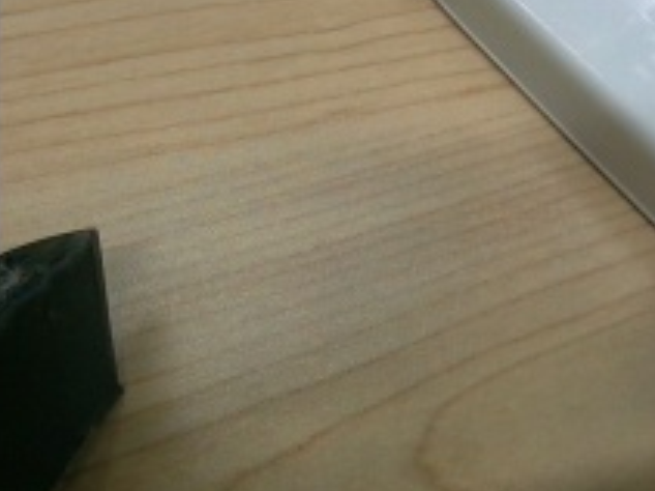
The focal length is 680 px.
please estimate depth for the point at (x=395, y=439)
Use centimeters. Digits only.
9.5
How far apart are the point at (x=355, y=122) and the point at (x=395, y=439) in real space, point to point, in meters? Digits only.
0.053
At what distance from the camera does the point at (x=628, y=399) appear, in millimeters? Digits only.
94
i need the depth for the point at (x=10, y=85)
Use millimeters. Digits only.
124
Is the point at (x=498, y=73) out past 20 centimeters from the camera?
no
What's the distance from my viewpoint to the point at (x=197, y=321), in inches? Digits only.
4.1
